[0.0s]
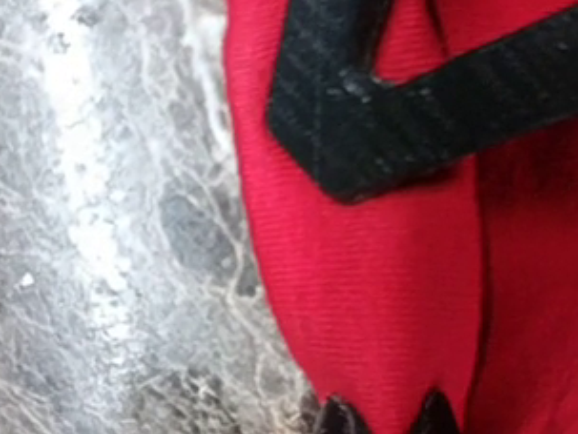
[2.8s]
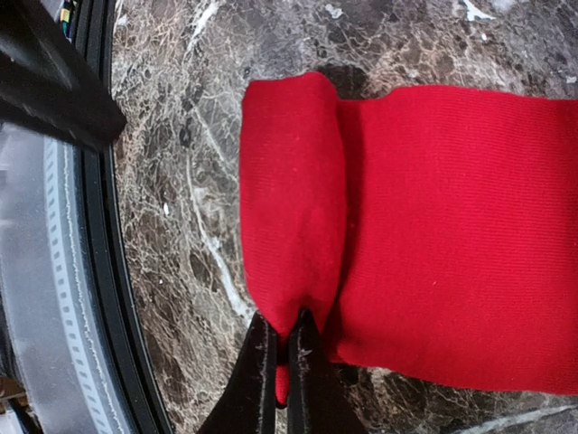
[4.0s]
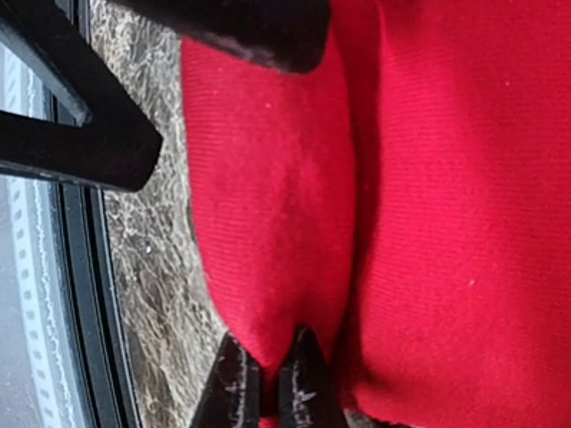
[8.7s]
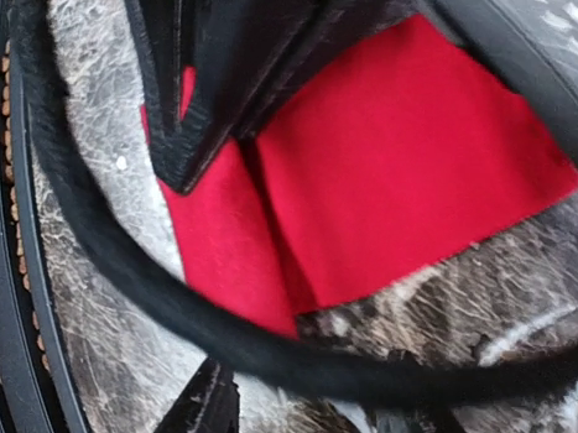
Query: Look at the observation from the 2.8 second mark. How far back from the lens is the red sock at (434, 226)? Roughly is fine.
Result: Its depth is about 3 inches.
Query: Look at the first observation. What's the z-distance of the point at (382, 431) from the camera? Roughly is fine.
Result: It's roughly 3 inches from the lens.
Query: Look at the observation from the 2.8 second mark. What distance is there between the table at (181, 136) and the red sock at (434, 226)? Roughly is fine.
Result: Looks like 4 inches.
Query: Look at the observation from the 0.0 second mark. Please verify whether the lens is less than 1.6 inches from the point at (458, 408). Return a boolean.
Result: False
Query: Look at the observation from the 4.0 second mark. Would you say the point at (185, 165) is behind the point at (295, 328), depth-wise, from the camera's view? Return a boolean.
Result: True
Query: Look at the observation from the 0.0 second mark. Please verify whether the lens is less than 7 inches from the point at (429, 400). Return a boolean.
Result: True
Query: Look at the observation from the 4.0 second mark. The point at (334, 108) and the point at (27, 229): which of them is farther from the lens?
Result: The point at (27, 229) is more distant.
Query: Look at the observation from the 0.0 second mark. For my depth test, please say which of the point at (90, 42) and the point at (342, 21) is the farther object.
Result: My answer is the point at (90, 42).
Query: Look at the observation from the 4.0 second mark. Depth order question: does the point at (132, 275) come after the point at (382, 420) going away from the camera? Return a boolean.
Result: True
